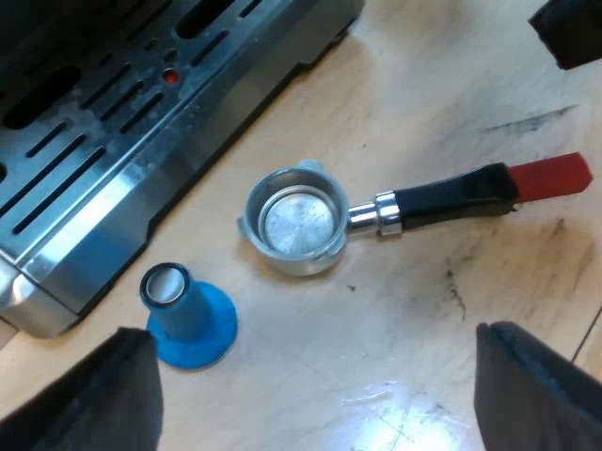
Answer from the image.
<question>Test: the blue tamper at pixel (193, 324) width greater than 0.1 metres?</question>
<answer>Nope</answer>
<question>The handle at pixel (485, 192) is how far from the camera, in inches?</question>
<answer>13.1 inches</answer>
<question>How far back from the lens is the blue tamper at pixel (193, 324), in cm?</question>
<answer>29.2 centimetres</answer>
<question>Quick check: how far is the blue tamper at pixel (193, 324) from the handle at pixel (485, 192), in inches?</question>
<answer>7.1 inches</answer>
